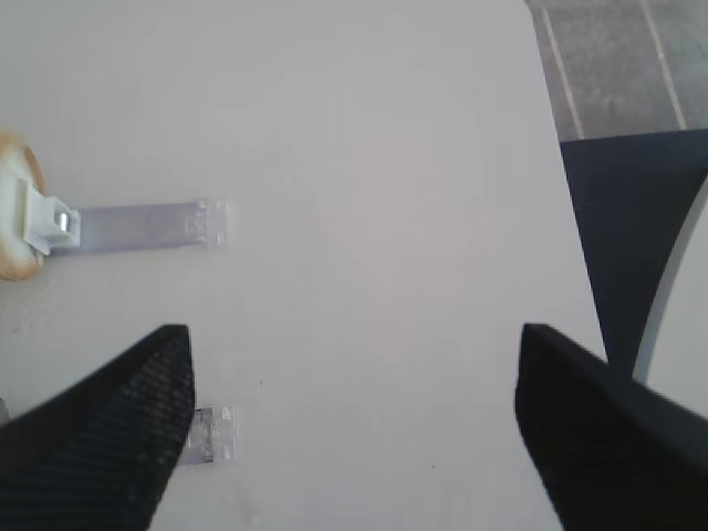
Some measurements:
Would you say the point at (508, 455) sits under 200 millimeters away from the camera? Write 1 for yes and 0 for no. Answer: 0
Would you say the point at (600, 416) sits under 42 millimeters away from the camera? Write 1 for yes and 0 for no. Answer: 0
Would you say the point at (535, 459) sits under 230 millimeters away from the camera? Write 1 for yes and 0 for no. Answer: 1
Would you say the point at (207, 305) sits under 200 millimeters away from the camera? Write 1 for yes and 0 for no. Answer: 0
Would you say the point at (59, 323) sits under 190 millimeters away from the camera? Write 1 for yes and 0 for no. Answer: 0
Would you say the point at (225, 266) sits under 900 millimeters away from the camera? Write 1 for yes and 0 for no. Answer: 1
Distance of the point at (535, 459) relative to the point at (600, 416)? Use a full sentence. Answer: A straight line from the point at (600, 416) to the point at (535, 459) would be 32 millimeters long.
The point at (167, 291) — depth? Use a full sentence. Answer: From the lens, the point at (167, 291) is about 385 millimeters away.
